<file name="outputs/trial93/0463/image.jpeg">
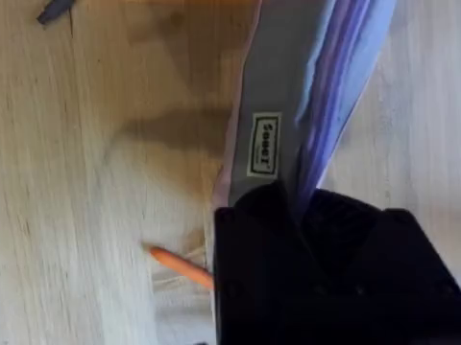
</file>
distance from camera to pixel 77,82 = 27.1 centimetres
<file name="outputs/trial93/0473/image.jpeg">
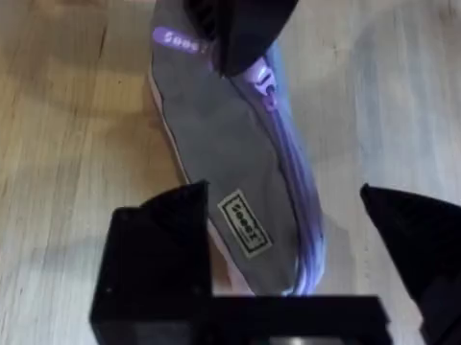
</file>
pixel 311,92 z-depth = 32.1 centimetres
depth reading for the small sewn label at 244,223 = 21.6 centimetres
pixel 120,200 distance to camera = 26.3 centimetres
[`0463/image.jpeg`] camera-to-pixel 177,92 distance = 27.0 centimetres
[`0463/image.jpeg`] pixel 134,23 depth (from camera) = 26.8 centimetres
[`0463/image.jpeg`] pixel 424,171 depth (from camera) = 26.9 centimetres
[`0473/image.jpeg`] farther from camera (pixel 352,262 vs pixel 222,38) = Pixel 352,262
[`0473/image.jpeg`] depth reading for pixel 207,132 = 22.6 centimetres
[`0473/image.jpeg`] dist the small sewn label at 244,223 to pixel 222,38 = 11.3 centimetres
